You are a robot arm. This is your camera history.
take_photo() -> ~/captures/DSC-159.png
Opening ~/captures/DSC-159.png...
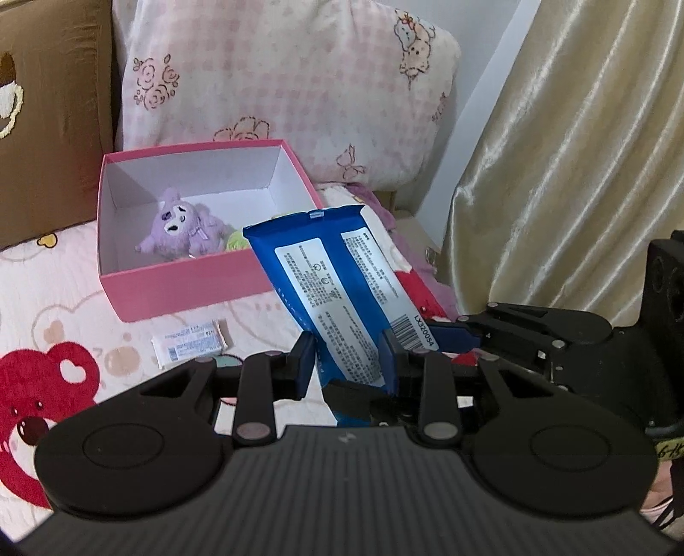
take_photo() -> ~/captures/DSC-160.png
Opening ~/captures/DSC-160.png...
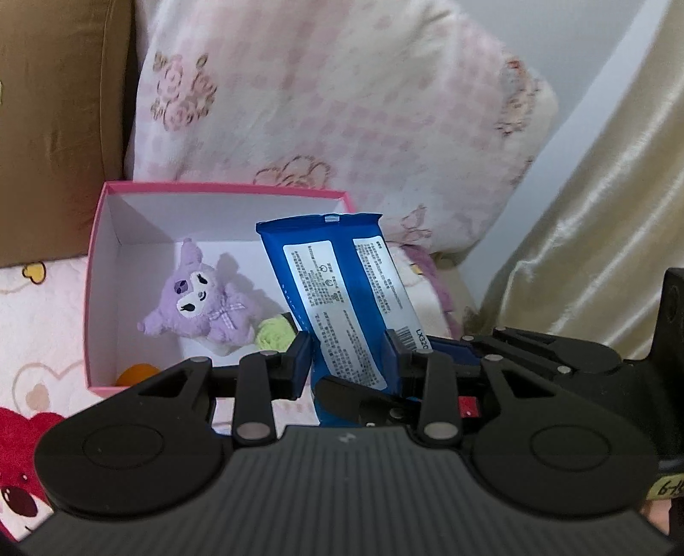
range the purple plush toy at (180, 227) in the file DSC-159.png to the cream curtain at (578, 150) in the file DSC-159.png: 0.781 m
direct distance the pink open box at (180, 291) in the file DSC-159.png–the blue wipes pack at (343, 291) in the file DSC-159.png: 0.250 m
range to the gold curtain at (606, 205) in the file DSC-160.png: 0.465 m
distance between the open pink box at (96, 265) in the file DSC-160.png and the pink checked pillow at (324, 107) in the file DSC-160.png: 0.276 m
